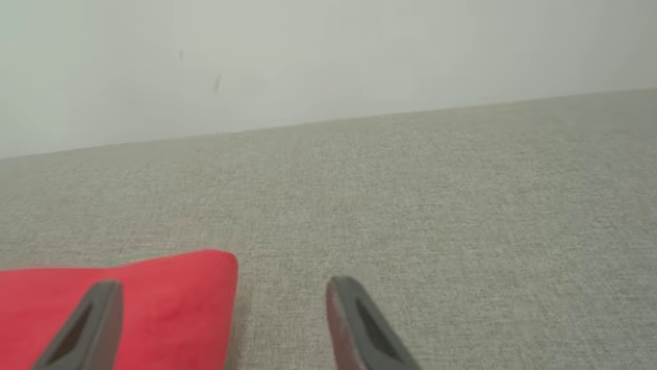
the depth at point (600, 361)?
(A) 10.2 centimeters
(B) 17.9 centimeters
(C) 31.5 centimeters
B
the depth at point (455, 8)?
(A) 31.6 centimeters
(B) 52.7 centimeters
B
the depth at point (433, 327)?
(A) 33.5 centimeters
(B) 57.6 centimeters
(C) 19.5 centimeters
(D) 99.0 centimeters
C
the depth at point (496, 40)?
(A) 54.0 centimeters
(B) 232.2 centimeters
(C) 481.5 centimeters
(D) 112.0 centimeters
A
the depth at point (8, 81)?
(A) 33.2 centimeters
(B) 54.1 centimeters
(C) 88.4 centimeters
B
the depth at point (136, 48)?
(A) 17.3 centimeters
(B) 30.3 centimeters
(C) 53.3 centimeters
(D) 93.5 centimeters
C
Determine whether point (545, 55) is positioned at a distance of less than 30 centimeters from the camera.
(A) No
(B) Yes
A
